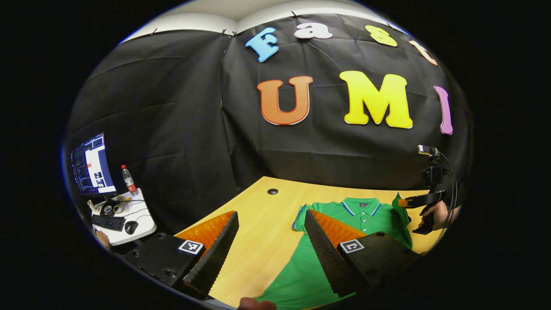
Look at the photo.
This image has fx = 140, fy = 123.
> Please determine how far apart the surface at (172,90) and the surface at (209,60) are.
33.5 cm.
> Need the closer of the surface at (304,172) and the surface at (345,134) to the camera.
The surface at (345,134).
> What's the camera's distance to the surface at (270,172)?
77.5 cm.
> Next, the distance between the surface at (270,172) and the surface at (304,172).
19.6 cm.
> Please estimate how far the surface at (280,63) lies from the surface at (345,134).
53.4 cm.
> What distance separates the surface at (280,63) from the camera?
57.6 cm.
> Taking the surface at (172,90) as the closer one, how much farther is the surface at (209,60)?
9.6 cm.
